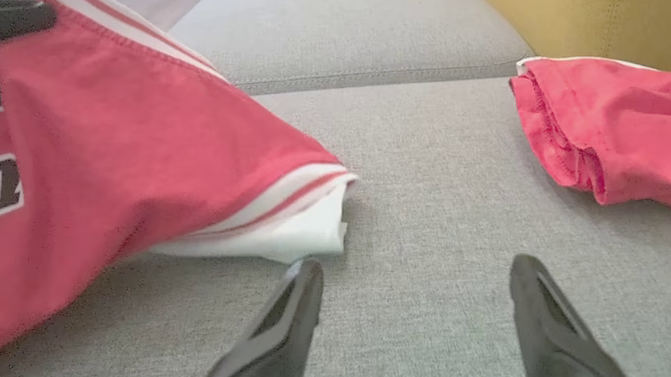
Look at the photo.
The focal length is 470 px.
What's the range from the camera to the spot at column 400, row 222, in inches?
9.4
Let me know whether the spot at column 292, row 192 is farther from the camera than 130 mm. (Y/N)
Y
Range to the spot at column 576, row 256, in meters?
0.206
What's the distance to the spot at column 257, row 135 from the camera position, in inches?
9.1
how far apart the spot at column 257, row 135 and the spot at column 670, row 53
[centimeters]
52.6
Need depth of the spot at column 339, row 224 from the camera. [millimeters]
214
